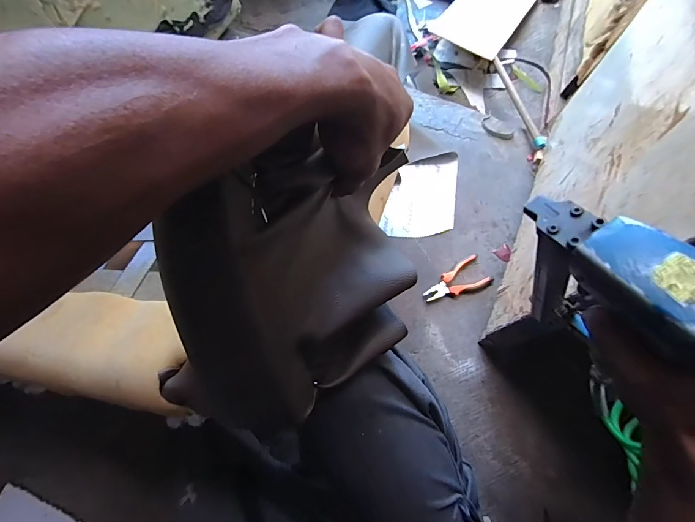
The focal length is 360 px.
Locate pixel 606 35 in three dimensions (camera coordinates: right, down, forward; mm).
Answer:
(606, -528, 897)

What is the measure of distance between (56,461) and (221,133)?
863 millimetres

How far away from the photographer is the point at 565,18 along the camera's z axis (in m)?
1.246

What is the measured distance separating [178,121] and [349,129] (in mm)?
118

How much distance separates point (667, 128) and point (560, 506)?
2.129 ft

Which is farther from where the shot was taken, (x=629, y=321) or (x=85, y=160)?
(x=629, y=321)

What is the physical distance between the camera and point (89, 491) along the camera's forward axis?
65.8 cm

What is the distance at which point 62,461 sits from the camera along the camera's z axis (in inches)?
26.47

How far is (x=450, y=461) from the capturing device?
16.31 inches

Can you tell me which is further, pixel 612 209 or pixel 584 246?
pixel 612 209

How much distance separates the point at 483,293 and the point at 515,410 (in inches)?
9.64

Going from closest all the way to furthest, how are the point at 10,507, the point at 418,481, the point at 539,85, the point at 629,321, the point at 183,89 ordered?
the point at 183,89, the point at 629,321, the point at 418,481, the point at 10,507, the point at 539,85

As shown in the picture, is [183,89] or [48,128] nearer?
[48,128]

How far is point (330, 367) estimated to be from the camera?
32.9 centimetres

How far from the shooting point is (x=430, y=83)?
1154 millimetres

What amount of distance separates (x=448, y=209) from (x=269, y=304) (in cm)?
73.6

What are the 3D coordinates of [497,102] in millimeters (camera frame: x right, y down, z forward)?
(462, -491, 1163)

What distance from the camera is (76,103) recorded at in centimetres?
9.5

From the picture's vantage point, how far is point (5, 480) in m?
0.661

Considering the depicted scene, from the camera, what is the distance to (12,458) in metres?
0.676

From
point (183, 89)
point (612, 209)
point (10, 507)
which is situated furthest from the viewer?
point (10, 507)

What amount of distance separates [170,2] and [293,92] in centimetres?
101.3

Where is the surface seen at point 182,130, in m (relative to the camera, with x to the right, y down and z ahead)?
(-0.056, -0.044, 0.121)
